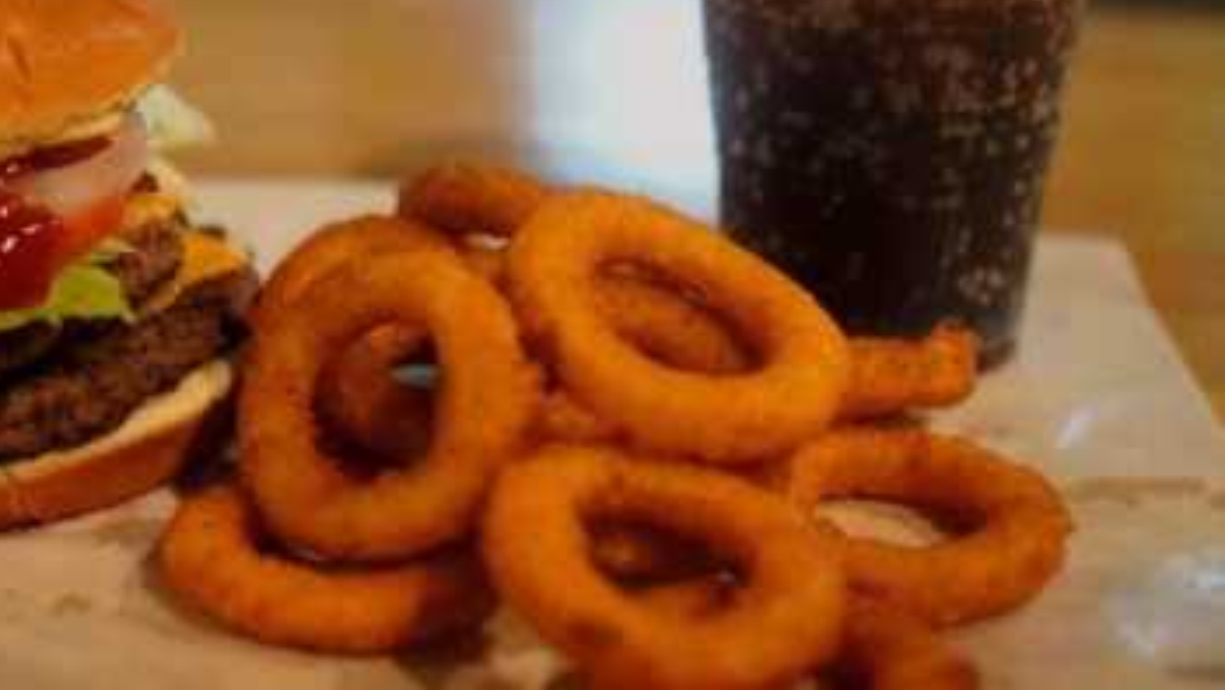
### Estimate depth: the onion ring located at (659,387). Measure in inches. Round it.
Around 20 in.

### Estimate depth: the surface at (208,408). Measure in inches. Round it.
Around 22 in.

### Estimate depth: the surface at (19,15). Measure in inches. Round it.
Around 22 in.

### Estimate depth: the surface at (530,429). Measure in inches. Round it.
Around 20 in.

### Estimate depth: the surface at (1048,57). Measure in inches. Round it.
Around 23 in.

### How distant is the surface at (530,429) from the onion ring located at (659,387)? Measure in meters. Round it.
Just about 0.02 m.

